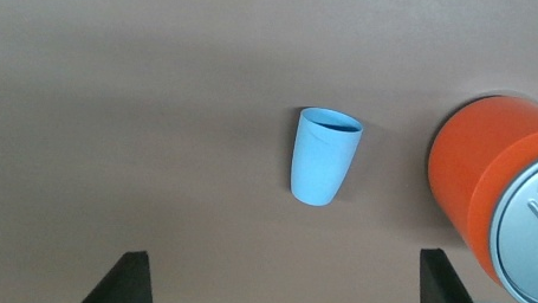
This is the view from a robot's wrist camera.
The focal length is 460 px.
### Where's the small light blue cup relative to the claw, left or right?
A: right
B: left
A

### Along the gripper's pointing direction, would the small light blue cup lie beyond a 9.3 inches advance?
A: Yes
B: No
A

